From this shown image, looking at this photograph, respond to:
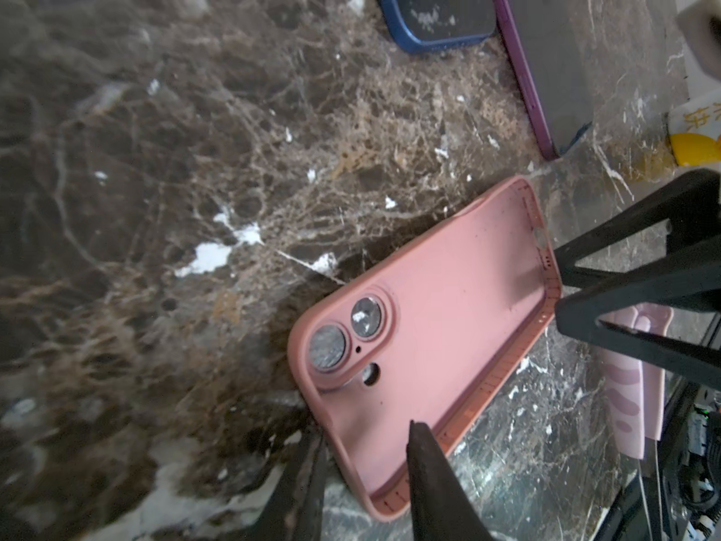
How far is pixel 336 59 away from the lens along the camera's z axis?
111 millimetres

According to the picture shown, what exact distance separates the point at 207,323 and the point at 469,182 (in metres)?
0.12

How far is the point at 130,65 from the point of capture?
79mm

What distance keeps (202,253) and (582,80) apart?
0.866 feet

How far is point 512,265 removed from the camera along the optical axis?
15.7 centimetres

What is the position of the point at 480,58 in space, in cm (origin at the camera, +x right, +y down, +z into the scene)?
(6.3, -10.4, 15.8)

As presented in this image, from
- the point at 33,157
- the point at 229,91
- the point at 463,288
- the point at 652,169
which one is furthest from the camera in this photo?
the point at 652,169

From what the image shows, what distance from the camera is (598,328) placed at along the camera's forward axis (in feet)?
0.42

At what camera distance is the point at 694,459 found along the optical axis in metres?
0.27

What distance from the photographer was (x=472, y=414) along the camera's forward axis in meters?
0.13

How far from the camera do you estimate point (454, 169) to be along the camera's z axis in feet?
0.46

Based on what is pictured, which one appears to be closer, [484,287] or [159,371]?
[159,371]

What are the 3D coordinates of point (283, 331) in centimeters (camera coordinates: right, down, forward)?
(-2.4, 1.8, 9.5)

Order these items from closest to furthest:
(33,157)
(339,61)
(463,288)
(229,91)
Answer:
(33,157)
(229,91)
(339,61)
(463,288)

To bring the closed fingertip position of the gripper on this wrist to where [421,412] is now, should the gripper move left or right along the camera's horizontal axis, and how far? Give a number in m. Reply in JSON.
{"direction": "right", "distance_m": 0.023}

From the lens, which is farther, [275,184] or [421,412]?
[421,412]

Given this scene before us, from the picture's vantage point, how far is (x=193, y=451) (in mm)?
81

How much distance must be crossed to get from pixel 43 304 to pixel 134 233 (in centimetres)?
2.3

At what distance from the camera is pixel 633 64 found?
283mm

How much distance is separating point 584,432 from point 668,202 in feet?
0.45

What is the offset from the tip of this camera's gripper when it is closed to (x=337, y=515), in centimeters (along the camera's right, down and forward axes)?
(-0.9, 2.6, 0.7)

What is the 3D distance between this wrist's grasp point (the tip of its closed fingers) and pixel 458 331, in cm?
6.3

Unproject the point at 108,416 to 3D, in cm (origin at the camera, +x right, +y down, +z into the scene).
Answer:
(-6.0, 3.2, 7.3)

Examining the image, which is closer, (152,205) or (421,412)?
(152,205)

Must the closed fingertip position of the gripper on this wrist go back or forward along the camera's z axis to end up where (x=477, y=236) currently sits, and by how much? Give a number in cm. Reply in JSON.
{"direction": "forward", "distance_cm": 4.9}

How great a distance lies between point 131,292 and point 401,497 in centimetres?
10.5

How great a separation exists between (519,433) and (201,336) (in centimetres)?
15.9
